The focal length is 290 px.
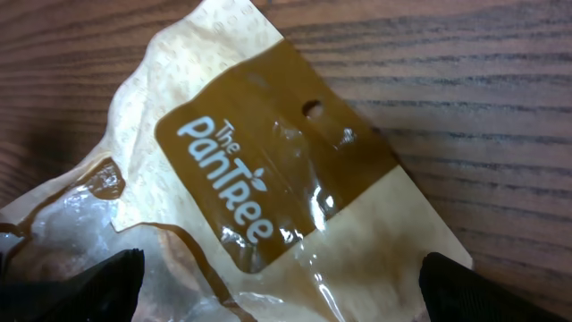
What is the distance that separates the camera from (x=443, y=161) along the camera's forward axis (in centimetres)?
10.2

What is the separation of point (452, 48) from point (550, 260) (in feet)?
0.249

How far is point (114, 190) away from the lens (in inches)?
5.48

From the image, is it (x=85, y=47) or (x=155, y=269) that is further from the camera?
(x=85, y=47)

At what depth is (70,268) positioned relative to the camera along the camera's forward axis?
143 millimetres

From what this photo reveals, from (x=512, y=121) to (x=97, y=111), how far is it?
0.198 m

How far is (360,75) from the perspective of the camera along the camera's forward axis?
0.370 feet

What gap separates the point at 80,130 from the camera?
0.173 meters

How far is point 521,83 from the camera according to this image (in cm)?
9.4

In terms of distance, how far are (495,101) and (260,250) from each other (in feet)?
0.325

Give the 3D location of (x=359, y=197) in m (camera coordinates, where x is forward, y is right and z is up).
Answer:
(0.109, 0.029, -0.014)

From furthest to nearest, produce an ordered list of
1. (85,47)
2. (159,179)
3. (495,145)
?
(85,47), (159,179), (495,145)

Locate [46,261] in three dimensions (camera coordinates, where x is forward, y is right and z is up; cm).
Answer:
(14.6, -12.0, -5.2)

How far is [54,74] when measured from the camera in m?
0.182

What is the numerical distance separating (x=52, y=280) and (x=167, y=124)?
0.101 metres

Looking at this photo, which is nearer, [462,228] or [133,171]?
[462,228]

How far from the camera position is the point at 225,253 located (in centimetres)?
11.7

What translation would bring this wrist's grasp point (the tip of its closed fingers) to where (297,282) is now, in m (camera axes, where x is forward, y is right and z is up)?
(0.016, 0.005, -0.012)

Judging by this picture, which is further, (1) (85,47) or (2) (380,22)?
(1) (85,47)

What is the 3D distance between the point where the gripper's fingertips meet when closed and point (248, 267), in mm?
26

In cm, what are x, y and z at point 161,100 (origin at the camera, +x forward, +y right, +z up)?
(13.0, -5.5, 2.7)

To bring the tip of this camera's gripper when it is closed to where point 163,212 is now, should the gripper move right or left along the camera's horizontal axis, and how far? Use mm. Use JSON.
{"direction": "left", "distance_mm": 53}

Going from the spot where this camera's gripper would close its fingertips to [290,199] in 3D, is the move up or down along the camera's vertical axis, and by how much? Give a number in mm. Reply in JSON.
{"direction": "up", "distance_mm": 20}

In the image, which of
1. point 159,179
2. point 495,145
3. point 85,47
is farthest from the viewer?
point 85,47

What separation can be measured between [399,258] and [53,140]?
21.0 centimetres

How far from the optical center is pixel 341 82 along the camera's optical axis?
115 mm

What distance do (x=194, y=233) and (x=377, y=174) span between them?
0.256ft
